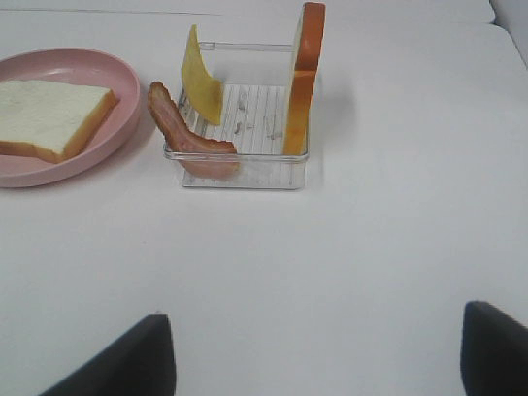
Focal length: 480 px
Input: Swinging the camera right or left: which one points it more away from the bacon?
Output: right
Input: If the bacon were slid sideways to the farther side edge of the photo, which edge would it reach, right or left?
Output: right
